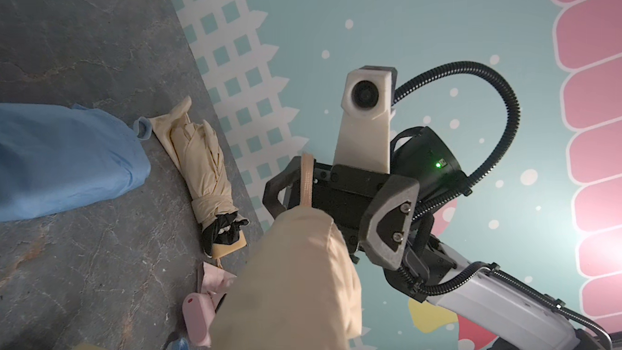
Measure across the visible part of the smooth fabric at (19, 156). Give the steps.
Physical span: about 6.5 cm
Endpoints: (19, 104), (19, 219)
Span in pixels = 219 - 104 = 115 px
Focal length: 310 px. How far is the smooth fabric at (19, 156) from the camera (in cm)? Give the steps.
Depth = focal length * physical span / span in pixels = 310 * 6.5 / 115 = 17.5 cm
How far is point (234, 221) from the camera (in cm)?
43.5
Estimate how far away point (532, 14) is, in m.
0.532
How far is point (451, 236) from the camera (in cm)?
67.7
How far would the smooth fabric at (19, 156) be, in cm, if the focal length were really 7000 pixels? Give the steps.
Depth = focal length * physical span / span in pixels = 7000 * 6.5 / 115 = 395.7 cm
